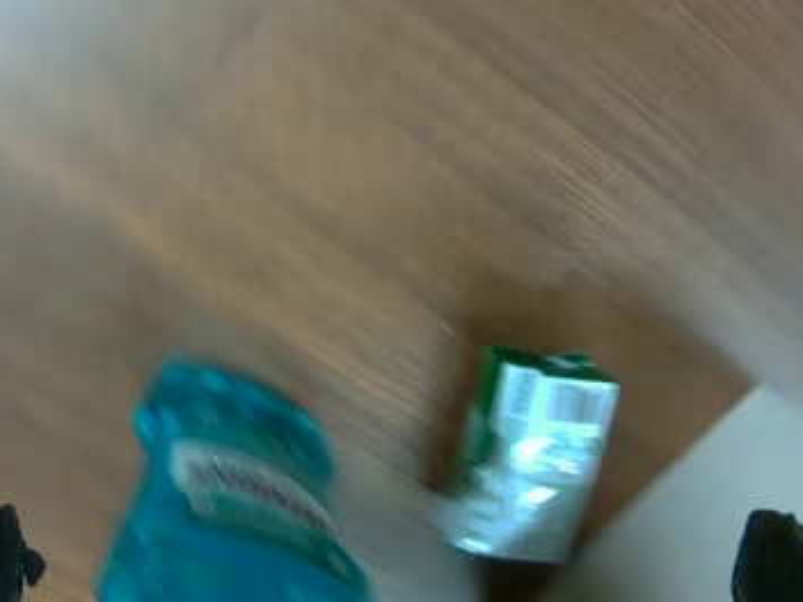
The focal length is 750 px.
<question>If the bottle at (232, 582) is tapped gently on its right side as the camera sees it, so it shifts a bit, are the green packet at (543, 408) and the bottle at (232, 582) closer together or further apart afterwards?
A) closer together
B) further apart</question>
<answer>B)</answer>
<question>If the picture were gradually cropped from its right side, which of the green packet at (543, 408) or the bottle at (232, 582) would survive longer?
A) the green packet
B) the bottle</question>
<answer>B)</answer>
